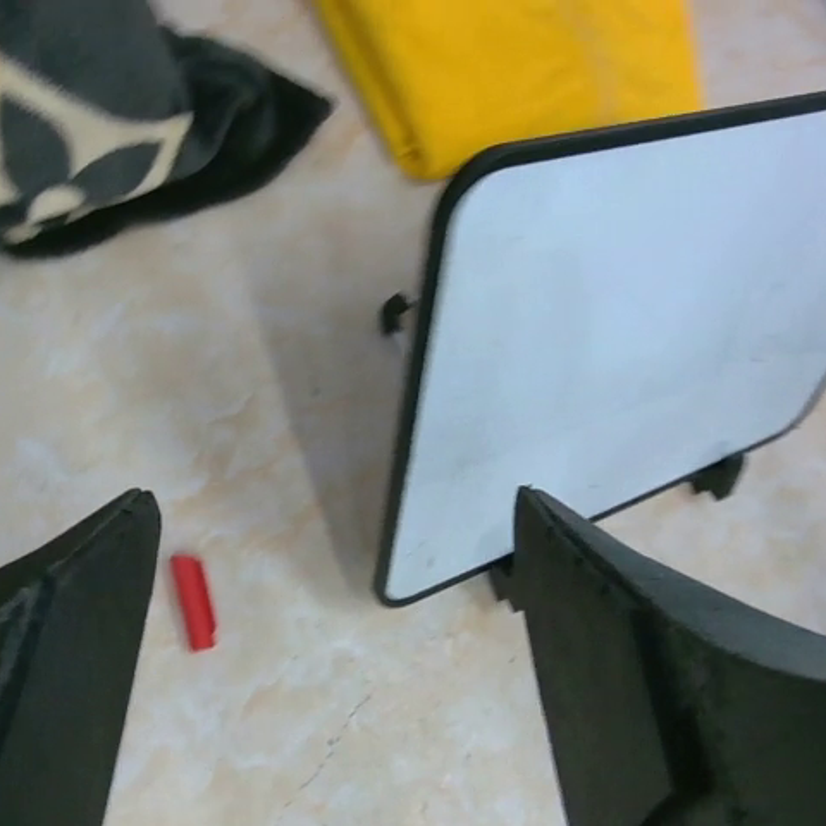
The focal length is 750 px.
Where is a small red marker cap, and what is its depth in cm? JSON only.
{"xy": [186, 568], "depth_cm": 32.3}
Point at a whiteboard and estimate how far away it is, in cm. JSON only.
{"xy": [668, 257], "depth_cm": 26.7}
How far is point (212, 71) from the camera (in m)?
0.385
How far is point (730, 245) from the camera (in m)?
0.282
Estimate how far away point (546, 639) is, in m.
0.123
